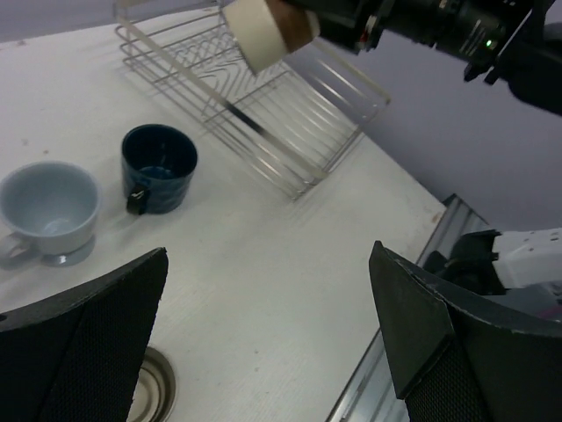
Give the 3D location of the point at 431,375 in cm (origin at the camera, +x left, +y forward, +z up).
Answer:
(-4.0, 9.2, -4.4)

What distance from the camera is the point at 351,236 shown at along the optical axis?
22.76 inches

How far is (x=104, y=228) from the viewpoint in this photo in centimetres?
42.0

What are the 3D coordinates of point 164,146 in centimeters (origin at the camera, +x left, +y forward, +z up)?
(16.3, 45.6, 9.0)

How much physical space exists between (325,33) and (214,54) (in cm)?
36.7

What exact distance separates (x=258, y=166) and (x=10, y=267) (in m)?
0.360

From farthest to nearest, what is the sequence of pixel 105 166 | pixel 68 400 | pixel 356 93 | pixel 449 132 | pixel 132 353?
pixel 356 93 → pixel 449 132 → pixel 105 166 → pixel 132 353 → pixel 68 400

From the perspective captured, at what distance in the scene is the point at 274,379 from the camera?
407mm

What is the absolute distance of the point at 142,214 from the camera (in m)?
0.443

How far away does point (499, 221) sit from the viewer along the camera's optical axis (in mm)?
732

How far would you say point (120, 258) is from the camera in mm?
409

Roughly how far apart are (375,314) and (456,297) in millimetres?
453

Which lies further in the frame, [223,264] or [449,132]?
[449,132]

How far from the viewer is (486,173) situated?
0.694 metres

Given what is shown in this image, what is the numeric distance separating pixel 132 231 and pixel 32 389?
0.389m

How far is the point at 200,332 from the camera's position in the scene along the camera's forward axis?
0.401m

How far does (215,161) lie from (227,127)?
0.084 m

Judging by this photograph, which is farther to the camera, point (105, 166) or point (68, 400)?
point (105, 166)

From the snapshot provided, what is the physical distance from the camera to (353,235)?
0.581m

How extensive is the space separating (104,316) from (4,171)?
1.409 feet

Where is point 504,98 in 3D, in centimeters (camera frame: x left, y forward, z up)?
(-39.2, 60.9, 20.6)

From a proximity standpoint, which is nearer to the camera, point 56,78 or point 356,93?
point 56,78

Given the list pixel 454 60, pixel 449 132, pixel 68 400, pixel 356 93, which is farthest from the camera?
pixel 356 93
